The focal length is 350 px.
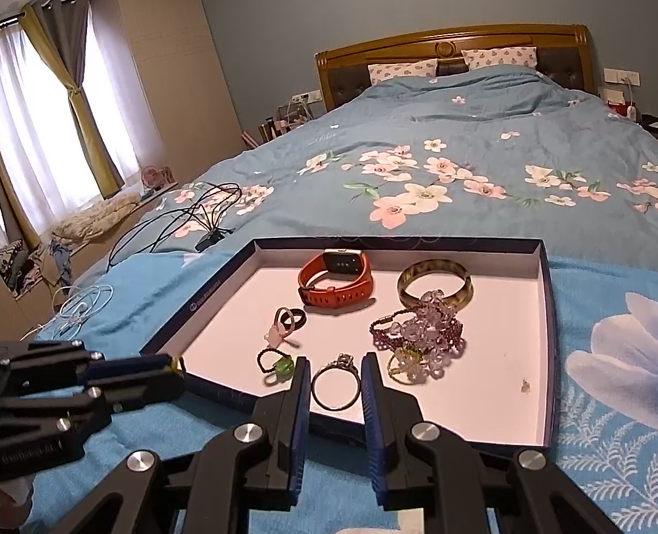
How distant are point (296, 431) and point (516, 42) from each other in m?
2.246

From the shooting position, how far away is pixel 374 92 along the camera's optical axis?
1.841 meters

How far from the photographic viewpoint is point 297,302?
0.320 m

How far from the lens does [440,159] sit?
2.570ft

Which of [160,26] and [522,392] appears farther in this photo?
[160,26]

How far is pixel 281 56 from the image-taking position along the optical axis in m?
2.341

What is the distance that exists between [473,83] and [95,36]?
2.772m

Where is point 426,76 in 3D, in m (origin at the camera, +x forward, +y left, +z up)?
(1.784, -0.564, 1.121)

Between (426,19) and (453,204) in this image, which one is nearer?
(453,204)

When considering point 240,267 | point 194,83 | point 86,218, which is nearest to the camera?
point 240,267

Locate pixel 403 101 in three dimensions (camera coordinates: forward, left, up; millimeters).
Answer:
(1605, -372, 837)

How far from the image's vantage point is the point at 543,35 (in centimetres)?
140.7

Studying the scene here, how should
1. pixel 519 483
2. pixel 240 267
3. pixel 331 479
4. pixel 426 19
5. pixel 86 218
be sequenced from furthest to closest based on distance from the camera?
pixel 86 218 → pixel 426 19 → pixel 240 267 → pixel 331 479 → pixel 519 483

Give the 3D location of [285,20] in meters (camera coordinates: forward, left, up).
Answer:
(2.136, 0.330, 1.845)

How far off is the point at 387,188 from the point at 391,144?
0.308 metres

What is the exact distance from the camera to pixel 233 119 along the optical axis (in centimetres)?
281.5

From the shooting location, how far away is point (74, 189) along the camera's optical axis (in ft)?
6.660

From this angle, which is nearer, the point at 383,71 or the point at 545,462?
the point at 545,462

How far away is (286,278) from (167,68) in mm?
2651

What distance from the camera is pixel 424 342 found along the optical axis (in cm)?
23.1

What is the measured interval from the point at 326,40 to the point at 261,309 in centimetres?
243.7

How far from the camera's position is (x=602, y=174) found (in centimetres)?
60.4

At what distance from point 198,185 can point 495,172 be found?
0.994 m
